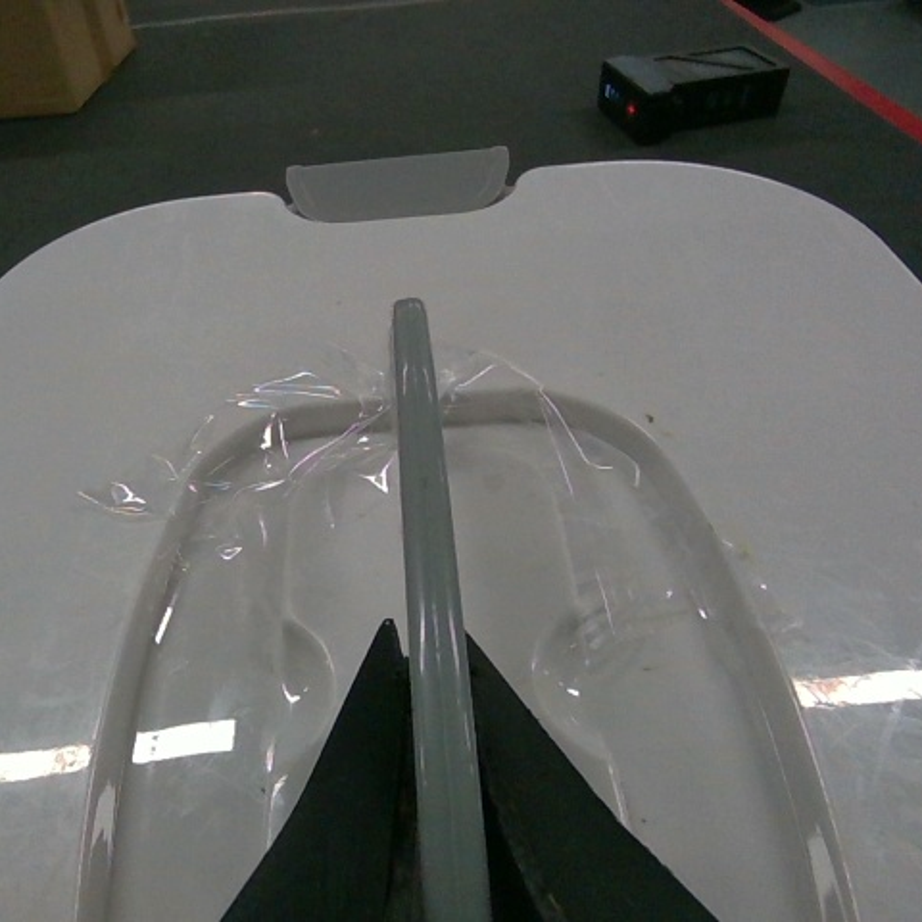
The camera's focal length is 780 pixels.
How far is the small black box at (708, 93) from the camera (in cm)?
66.7
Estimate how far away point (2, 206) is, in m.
0.693
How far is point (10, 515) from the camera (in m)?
0.148
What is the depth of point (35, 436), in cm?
16.4
